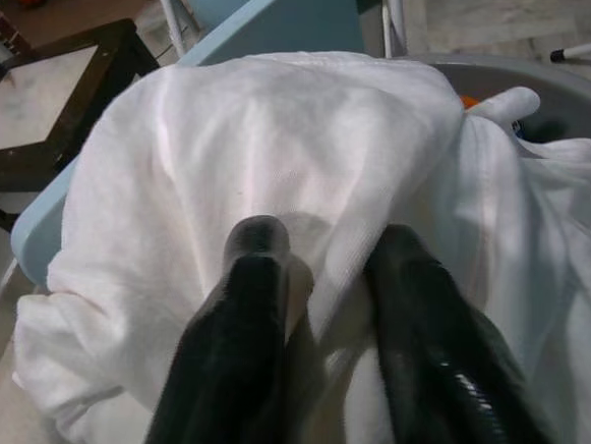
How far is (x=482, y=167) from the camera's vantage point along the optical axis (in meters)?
0.13

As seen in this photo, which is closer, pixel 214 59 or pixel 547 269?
pixel 547 269

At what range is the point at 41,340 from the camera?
0.14 meters

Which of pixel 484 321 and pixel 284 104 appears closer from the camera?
pixel 484 321

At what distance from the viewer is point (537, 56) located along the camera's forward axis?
1.03 meters

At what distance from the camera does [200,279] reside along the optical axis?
115 millimetres

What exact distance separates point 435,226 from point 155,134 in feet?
0.32

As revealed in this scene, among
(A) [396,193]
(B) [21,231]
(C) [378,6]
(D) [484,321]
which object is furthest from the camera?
(C) [378,6]

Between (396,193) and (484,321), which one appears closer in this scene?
(484,321)

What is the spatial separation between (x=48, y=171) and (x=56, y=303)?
698mm

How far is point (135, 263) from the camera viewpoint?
0.12 m

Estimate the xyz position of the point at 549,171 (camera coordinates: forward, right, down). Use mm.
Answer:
(188, 118, -23)

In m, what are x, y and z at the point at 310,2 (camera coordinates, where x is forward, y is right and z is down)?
(0.382, 0.014, -0.205)

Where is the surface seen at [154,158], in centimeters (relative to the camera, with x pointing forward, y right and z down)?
(13.9, -4.8, -2.1)

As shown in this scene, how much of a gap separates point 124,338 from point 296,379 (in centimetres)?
5.6

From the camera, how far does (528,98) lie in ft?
0.69

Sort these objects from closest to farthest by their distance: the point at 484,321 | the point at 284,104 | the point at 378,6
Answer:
1. the point at 484,321
2. the point at 284,104
3. the point at 378,6

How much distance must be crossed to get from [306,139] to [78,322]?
0.08m

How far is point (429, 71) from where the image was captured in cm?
17.2

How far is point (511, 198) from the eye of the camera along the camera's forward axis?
0.426 feet

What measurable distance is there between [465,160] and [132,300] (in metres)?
0.11

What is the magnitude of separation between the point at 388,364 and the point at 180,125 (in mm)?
101

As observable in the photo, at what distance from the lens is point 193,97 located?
14.5 cm
